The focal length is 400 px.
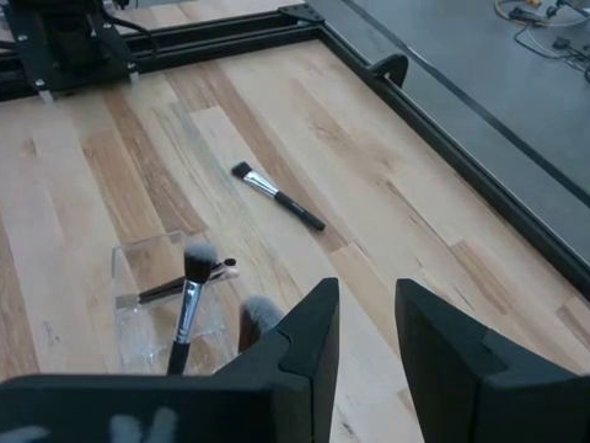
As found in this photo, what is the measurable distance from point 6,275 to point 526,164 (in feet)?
7.027

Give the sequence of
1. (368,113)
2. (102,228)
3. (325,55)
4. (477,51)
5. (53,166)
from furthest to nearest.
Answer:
(477,51) → (325,55) → (368,113) → (53,166) → (102,228)

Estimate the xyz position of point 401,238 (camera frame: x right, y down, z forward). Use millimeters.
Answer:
(117, 18, 428)

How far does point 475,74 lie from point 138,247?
2452 mm

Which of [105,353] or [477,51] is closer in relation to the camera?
[105,353]

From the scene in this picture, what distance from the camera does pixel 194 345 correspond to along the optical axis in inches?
13.53

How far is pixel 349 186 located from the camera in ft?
1.534

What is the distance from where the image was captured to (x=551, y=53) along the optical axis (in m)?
2.542

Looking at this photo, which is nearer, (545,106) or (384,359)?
(384,359)

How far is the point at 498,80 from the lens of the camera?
2300 millimetres

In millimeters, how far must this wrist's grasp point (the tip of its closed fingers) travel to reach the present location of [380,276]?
299

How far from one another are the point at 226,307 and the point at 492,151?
1963mm

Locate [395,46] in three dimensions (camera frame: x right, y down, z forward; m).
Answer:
(0.620, -1.077, 2.407)

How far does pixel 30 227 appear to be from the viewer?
1.317 feet

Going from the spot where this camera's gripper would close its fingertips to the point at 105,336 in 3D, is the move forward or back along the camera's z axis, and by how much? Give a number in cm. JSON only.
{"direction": "forward", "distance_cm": 23.6}

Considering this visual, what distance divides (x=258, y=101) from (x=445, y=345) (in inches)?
20.47

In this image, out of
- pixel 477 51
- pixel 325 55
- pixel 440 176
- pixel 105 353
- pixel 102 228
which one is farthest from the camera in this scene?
pixel 477 51

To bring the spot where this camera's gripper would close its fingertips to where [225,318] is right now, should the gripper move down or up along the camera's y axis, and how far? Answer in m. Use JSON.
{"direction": "down", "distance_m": 0.066}

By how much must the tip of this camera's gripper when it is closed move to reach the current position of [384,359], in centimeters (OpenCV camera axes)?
(5.9, 10.3, 23.8)

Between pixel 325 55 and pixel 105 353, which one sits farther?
pixel 325 55

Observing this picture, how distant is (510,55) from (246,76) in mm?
2570

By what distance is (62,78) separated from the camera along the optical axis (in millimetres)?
504

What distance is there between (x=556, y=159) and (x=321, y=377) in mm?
2320

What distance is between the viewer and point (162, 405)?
0.037m

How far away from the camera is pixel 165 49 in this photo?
576 mm

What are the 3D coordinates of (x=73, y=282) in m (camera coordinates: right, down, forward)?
(-0.196, 0.054, 0.371)

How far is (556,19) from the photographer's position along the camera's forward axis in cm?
282.4
